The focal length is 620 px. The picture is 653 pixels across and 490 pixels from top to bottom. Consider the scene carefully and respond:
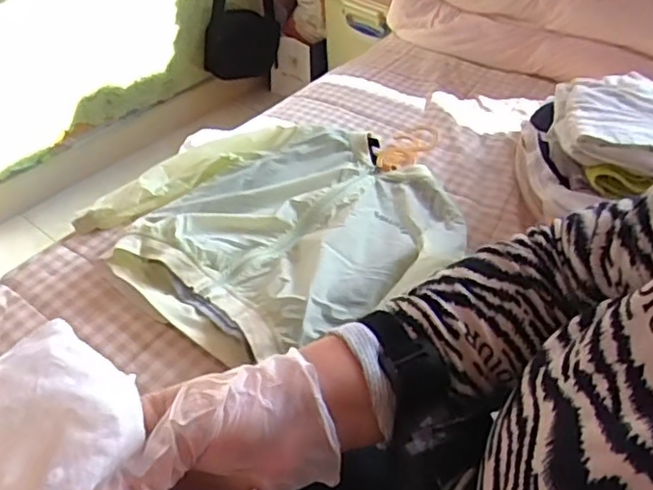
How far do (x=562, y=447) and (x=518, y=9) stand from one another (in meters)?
1.057

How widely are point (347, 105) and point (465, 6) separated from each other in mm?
353

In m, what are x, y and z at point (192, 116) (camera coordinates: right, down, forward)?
(-0.428, -0.411, 1.970)

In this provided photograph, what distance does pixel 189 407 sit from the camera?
0.319 metres

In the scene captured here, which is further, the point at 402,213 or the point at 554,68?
the point at 554,68

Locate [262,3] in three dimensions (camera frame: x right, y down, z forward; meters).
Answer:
(-0.203, -0.769, 1.968)

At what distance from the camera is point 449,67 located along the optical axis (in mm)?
1161

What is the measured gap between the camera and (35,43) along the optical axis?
1.681 meters

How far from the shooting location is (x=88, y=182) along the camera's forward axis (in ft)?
5.677

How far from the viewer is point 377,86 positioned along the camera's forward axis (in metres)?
1.125

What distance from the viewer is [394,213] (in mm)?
819

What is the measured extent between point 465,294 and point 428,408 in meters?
0.075

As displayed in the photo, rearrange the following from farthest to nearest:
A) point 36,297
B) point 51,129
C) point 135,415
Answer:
point 51,129 → point 36,297 → point 135,415

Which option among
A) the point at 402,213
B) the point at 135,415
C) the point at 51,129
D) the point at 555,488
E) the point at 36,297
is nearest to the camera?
the point at 555,488

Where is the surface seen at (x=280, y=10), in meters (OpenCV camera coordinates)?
(-0.151, -0.763, 2.009)

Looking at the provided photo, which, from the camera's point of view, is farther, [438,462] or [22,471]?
[438,462]

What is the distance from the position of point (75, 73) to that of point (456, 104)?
122.5 cm

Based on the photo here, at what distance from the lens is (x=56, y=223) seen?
162.4 cm

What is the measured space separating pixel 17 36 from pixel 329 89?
98.4 centimetres

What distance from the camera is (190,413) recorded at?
315 mm

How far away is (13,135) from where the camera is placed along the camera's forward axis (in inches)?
69.58

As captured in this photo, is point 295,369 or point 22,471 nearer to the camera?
point 22,471

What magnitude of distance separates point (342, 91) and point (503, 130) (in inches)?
11.44
